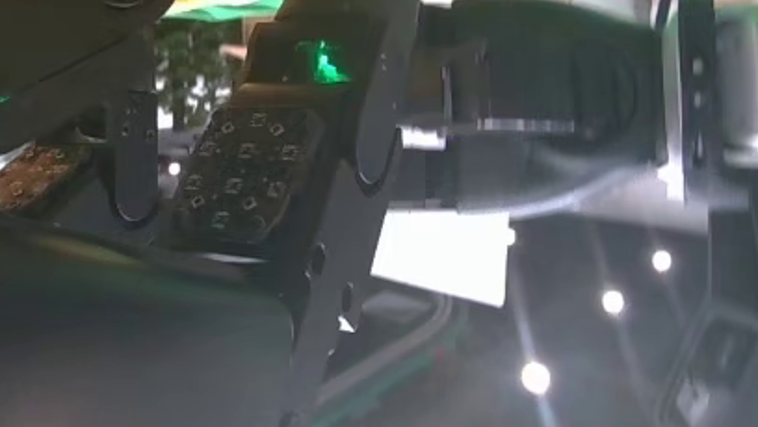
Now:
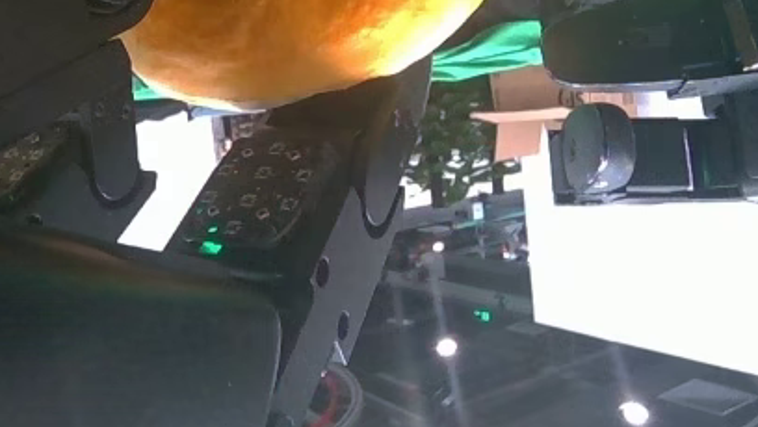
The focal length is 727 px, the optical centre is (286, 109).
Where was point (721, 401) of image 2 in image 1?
[402, 310]
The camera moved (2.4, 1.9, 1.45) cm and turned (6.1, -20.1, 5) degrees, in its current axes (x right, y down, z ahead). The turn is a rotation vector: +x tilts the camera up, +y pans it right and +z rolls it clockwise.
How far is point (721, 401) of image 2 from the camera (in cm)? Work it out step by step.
In image 1: (402, 310)
Lens distortion: small
Corrected for the turn = (402, 310) rotated by (-6.1, 20.1, -5) degrees = (728, 406)
Parallax in x = 728 - 721 = 7 px, too small to triangulate
Estimated depth ≈ 398.1 cm
